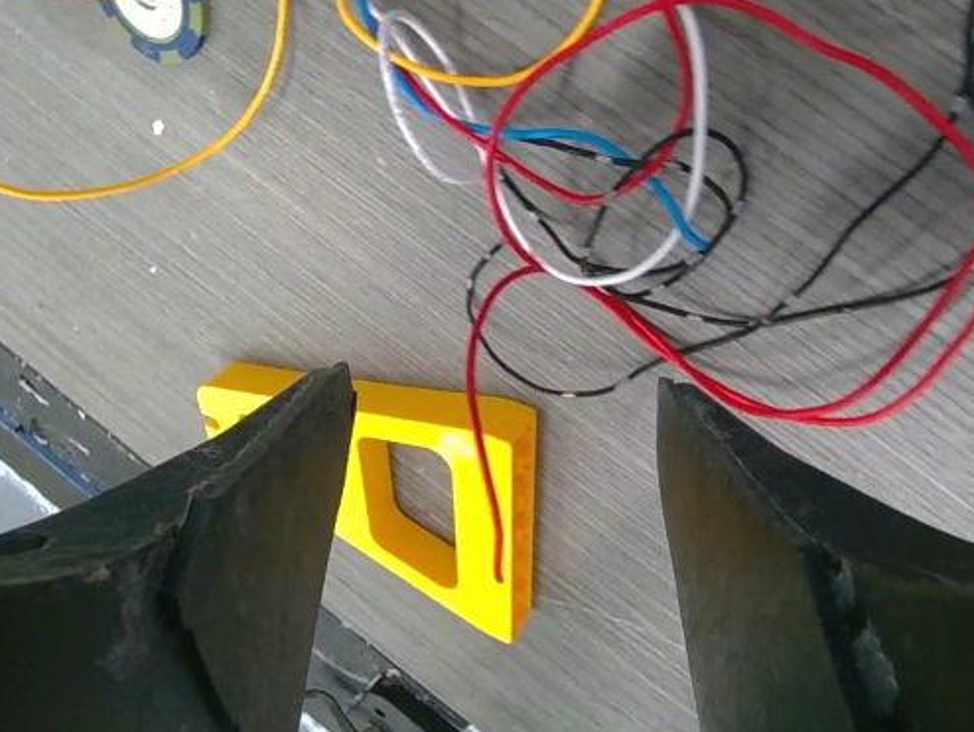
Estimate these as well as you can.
tcp to the blue-rimmed chip at pixel column 160, row 16 along the approach axis, how far
Report lengths in m. Roughly is fine.
Answer: ~0.12 m
Say whether the blue-rimmed chip at pixel column 160, row 16 is left of the gripper.
Answer: yes
